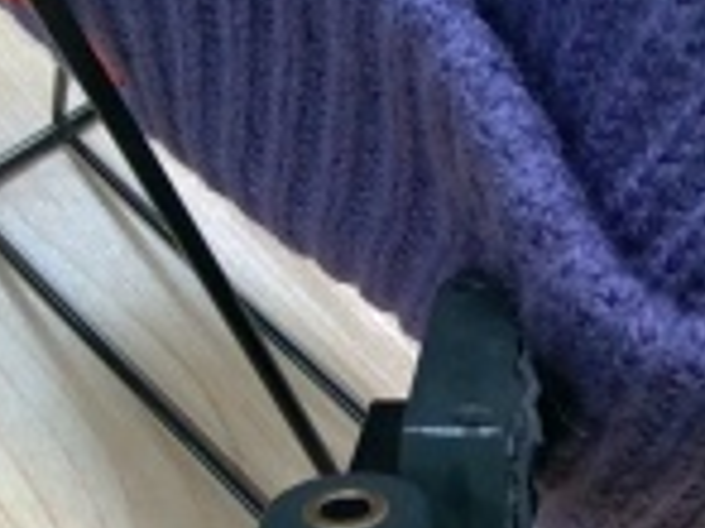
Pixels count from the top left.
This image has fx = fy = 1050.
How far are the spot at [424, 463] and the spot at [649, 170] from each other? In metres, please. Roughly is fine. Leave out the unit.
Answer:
0.03
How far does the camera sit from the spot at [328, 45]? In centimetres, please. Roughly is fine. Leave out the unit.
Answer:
10
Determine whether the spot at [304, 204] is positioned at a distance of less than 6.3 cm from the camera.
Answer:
Nope.
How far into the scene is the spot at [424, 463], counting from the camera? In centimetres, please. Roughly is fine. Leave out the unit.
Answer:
8
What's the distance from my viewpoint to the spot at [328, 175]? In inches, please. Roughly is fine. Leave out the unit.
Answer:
5
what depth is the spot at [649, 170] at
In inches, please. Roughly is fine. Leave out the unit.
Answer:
3
